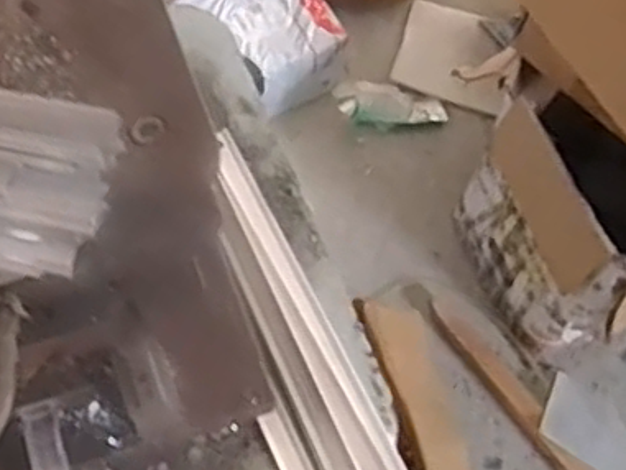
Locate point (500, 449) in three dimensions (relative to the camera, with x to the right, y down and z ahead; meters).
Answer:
(0.291, 0.337, 1.538)

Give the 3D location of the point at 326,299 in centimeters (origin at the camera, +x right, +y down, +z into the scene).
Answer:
(0.8, 4.4, 64.8)

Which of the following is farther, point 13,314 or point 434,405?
point 434,405

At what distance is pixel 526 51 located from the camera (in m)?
1.428

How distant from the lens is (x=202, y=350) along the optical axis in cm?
56.1

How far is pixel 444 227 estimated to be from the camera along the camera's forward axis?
1.692 m

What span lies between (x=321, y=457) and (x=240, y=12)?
1.193 meters

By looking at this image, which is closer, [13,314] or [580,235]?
[13,314]

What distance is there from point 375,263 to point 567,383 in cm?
36.4

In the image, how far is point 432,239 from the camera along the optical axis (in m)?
1.689

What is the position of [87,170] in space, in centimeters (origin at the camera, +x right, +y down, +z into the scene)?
(-8.4, -2.4, 33.9)

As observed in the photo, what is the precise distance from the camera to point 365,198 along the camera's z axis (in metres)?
1.706

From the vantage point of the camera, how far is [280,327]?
632mm

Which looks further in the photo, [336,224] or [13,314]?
[336,224]

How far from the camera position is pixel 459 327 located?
1603mm

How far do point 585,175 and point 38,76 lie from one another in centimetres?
133.5

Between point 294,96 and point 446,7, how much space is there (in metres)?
0.416

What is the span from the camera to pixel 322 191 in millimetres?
1692

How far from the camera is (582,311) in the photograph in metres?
1.401

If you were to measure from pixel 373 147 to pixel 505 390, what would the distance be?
19.56 inches

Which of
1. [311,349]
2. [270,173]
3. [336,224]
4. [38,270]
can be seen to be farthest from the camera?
[336,224]

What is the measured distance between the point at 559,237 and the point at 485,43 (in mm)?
606

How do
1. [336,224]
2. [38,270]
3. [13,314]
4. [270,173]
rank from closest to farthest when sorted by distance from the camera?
[38,270] → [13,314] → [270,173] → [336,224]
